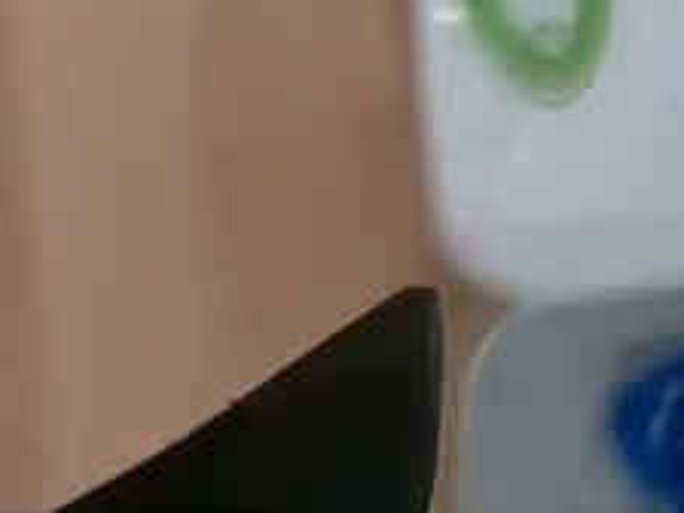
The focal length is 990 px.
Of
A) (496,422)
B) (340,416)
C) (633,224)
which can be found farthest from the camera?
(496,422)

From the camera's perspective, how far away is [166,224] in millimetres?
299

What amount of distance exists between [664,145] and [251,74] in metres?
0.127

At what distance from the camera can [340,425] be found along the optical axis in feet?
0.246

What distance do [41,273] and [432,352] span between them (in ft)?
0.737

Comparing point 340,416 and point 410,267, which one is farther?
point 410,267

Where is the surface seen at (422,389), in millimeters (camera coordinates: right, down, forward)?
(8, 12, 92)

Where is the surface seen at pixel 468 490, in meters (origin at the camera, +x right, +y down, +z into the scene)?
(0.040, 0.072, 0.313)

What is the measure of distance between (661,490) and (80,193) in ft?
0.639

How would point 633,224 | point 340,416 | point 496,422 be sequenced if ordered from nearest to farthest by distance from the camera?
point 340,416 < point 633,224 < point 496,422

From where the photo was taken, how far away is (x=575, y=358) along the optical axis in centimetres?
30.9

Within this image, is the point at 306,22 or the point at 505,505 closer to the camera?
the point at 306,22

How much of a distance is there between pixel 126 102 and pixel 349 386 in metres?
0.227

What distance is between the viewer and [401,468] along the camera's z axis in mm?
87

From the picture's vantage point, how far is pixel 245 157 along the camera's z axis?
29.7 centimetres

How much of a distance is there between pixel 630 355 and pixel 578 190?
2.23 inches

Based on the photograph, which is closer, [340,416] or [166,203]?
[340,416]

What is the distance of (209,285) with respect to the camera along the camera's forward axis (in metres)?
0.302

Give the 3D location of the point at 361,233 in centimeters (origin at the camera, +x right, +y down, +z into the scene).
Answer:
(0.7, -0.7, 30.2)

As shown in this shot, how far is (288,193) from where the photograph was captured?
299 mm

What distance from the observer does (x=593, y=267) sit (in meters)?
0.227

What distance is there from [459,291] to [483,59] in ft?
0.234

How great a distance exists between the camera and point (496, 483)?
12.38 inches
